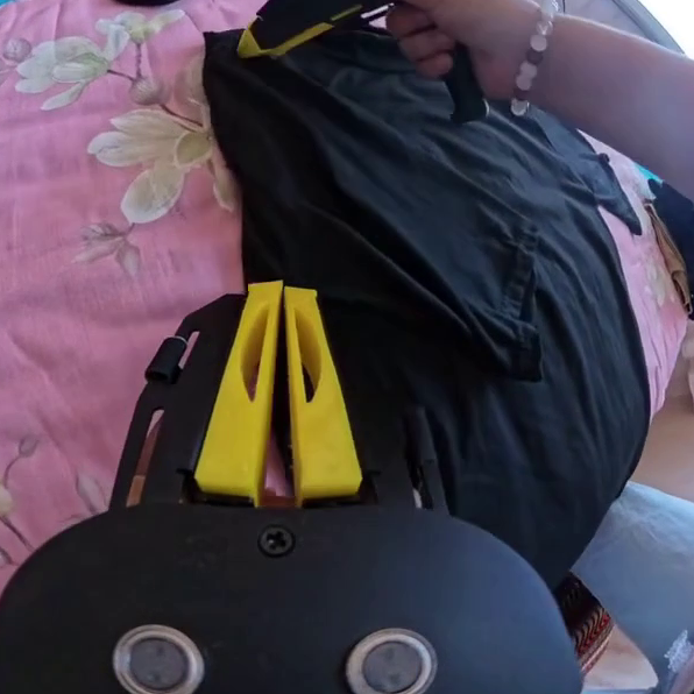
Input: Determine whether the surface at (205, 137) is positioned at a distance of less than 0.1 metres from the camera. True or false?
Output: false
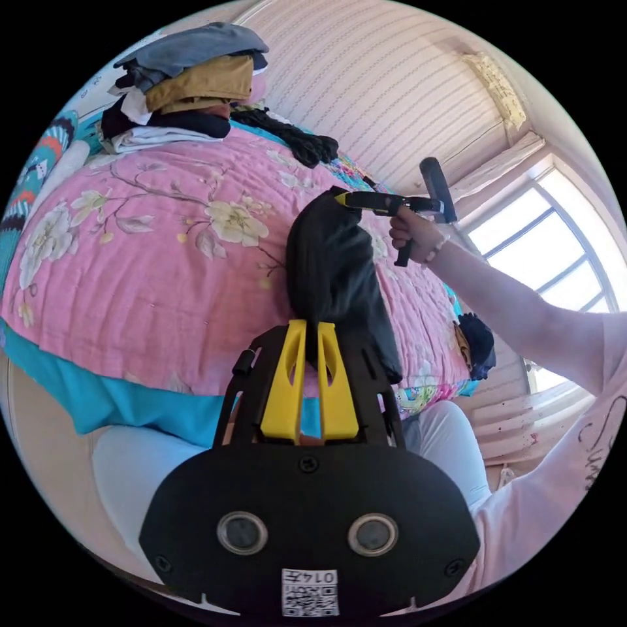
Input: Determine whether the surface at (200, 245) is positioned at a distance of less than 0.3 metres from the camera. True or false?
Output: true
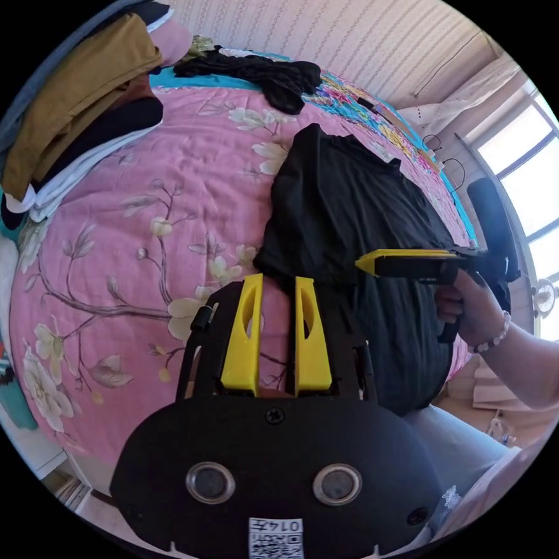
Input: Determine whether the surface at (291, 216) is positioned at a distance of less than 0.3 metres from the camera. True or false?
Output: true
